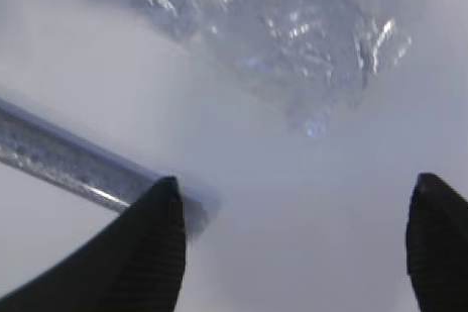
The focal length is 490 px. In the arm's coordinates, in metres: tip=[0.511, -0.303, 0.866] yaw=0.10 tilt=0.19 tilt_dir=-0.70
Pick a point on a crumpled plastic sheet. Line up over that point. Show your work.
Crumpled plastic sheet: at (277, 29)
Going straight down, the gripper lands at: (265, 53)
Error right in the image ≈ 0.006 m
Error up in the image ≈ 0.008 m
Image right, in the arm's axes = (cos(yaw), sin(yaw)) = (cos(0.10), sin(0.10)) = (0.995, 0.100)
Image up, in the arm's axes = (-sin(yaw), cos(yaw)) = (-0.100, 0.995)
Move = error right · image right + error up · image up = 0.006 · (0.995, 0.100) + 0.008 · (-0.100, 0.995) = (0.005, 0.009) m
Target = tip + move = (0.511, -0.303) + (0.005, 0.009) = (0.516, -0.294) m
Distance to move = √(0.005² + 0.009²) = 0.010 m
Lined up to begin with (within 0.02 m)? 0.010 < 0.02, so yes
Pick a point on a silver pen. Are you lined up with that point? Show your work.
Silver pen: at (71, 156)
Going straight down, the gripper lands at: (265, 53)
Error right in the image ≈ -0.072 m
Error up in the image ≈ -0.032 m
Image right, in the arm's axes = (cos(yaw), sin(yaw)) = (cos(0.10), sin(0.10)) = (0.995, 0.100)
Image up, in the arm's axes = (-sin(yaw), cos(yaw)) = (-0.100, 0.995)
Move = error right · image right + error up · image up = -0.072 · (0.995, 0.100) + (-0.032) · (-0.100, 0.995) = (-0.068, -0.039) m
Target = tip + move = (0.511, -0.303) + (-0.068, -0.039) = (0.443, -0.342) m
Distance to move = √((-0.068)² + (-0.039)²) = 0.078 m
Lined up (within 0.02 m)? 0.078 ≥ 0.02, so no
